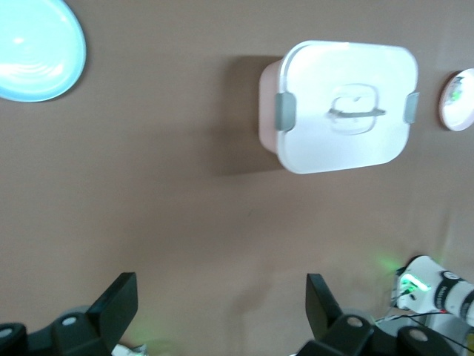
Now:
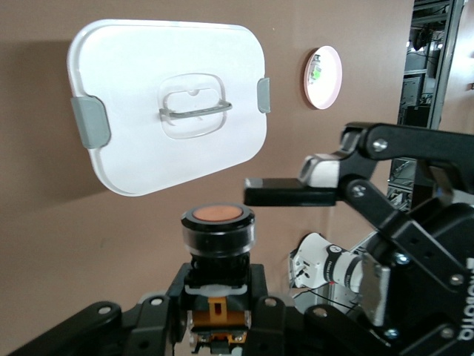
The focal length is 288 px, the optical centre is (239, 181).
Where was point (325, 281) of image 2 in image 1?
[434, 307]
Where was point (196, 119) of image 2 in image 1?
[353, 120]
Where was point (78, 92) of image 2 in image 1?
[282, 90]
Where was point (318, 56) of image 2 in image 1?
[460, 79]
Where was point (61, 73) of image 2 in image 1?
[254, 79]
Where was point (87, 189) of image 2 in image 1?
[251, 167]
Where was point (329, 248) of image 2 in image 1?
[443, 273]
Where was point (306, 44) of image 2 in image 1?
[448, 67]
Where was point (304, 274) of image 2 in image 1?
[409, 294]
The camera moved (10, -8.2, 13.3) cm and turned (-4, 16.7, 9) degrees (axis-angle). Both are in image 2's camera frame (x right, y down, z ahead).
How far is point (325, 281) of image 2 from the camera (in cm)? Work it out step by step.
Match in image 1: (434, 307)
Lens distortion: small
Corrected for the turn = (434, 307) rotated by (4, -16.7, -9) degrees = (339, 248)
Disparity in y = 248 - 281 = -33 px
Pixels from centre = 248 - 181 = 67 px
Depth = (focal length × move down - pixels from centre × move ahead) / disparity = (288 × (-8.2) - 67 × 13.3) / (-33) = (-2361.6 - 891.1) / (-33) = -3252.7 / (-33) = 98.6 cm
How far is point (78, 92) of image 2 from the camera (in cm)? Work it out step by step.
Match in image 1: (282, 90)
Lens distortion: small
Corrected for the turn = (282, 90) rotated by (4, -16.7, -9) degrees = (181, 68)
Disparity in x = 181 - 78 = 103 px
Pixels from centre = 181 - 239 = -58 px
Depth = (focal length × move right - pixels from centre × move ahead) / disparity = (288 × 10 - (-58) × 13.3) / 103 = (2880 - (-771.4)) / 103 = 3651.4 / 103 = 35.5 cm
